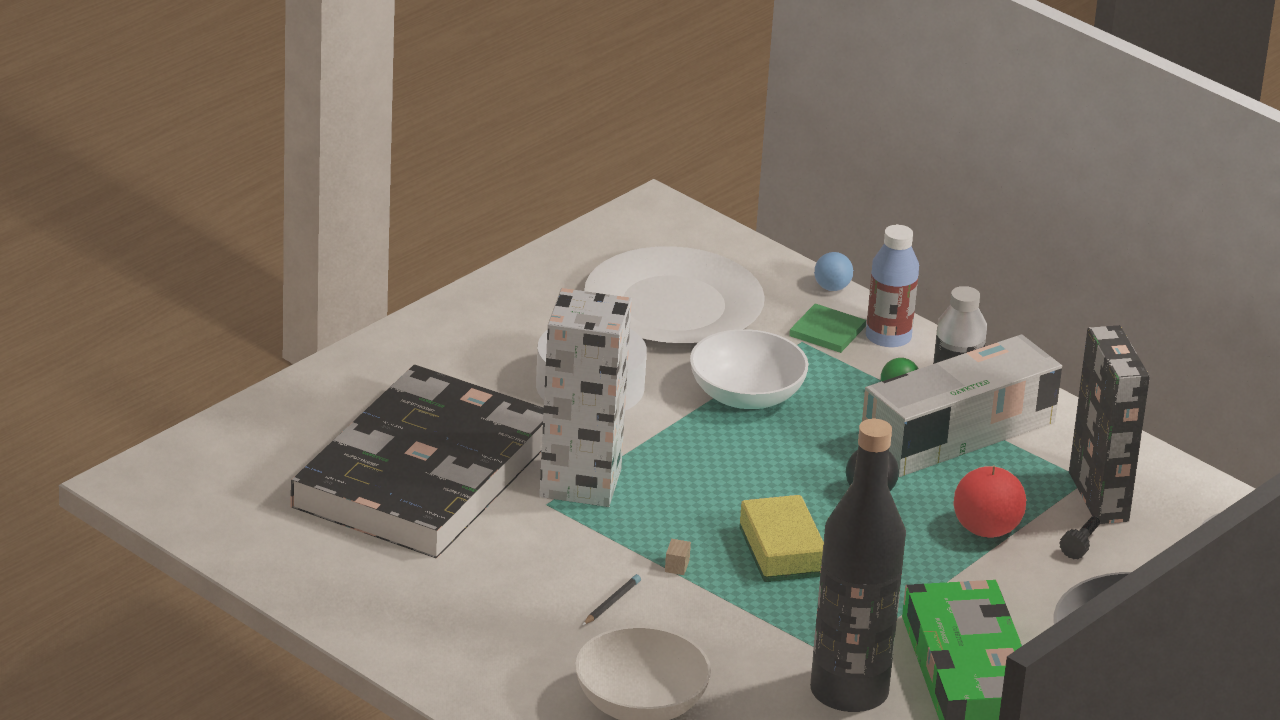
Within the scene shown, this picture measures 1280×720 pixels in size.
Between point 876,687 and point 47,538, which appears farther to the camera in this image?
point 47,538

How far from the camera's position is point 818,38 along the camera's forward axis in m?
4.881

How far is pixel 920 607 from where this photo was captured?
4.120m

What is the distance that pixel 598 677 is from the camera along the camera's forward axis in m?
4.046

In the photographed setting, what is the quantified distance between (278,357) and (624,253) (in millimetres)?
1402

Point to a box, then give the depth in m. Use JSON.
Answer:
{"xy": [585, 397], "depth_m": 4.235}

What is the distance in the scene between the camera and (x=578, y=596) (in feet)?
13.694

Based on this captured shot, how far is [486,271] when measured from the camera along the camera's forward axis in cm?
466.6

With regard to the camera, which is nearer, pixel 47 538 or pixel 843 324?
pixel 843 324

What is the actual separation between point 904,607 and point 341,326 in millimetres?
1925

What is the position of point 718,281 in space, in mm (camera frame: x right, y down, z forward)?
(86, -86, 4660)

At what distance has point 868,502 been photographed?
12.901ft

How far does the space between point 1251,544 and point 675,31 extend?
334.0cm

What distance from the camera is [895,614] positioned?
4.006 m

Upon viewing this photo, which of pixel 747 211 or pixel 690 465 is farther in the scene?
pixel 747 211

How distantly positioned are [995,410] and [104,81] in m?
2.560

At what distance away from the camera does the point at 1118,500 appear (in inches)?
169.70

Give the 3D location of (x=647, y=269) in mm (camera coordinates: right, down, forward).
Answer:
(8, -99, 4672)
